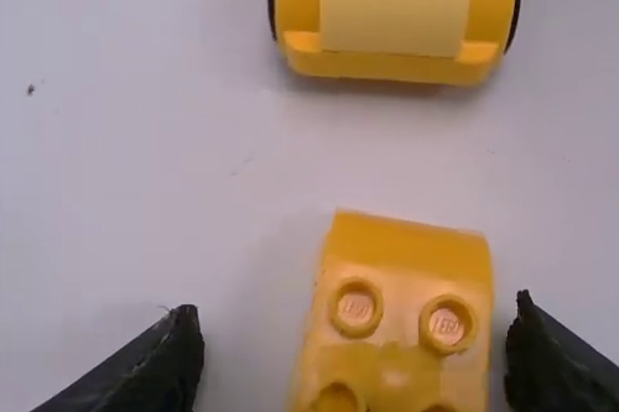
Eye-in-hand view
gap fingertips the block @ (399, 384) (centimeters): 2
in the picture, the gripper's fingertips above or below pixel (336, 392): above
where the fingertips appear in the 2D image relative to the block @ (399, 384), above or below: above
